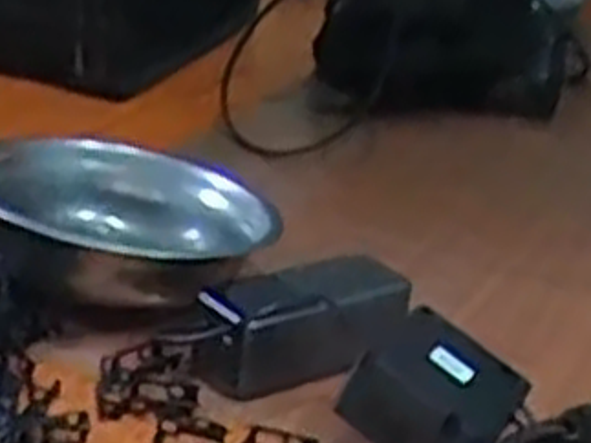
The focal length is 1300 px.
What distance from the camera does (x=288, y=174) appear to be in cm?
122.3

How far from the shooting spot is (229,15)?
5.106ft

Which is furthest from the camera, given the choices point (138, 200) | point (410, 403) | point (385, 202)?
point (385, 202)

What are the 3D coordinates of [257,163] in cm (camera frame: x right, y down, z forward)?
(-3.6, -5.4, 122.8)

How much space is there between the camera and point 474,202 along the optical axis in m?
1.134

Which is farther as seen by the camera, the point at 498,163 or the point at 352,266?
the point at 498,163

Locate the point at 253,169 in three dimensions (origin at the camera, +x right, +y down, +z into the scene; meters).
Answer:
(-0.039, -0.049, 1.228)

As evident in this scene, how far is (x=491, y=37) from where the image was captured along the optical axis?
1.394 meters

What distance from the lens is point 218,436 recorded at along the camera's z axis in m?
0.693

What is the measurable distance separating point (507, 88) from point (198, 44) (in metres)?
0.343

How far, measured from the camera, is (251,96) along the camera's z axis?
4.567 feet

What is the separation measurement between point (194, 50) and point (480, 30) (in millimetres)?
312

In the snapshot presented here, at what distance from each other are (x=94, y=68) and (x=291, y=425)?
24.09 inches

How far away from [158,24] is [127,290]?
0.596 m

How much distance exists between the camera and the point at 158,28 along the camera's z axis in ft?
4.383

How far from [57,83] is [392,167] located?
34.7 centimetres

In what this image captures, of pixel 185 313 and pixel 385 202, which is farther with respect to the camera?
pixel 385 202

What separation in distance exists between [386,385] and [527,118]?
80.5 cm

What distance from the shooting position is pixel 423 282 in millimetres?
1053

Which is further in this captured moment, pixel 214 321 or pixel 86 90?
pixel 86 90

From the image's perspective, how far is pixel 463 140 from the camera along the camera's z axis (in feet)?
4.340

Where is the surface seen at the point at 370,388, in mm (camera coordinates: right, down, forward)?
(39, 87, 672)

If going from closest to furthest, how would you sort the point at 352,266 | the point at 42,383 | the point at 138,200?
the point at 42,383
the point at 352,266
the point at 138,200
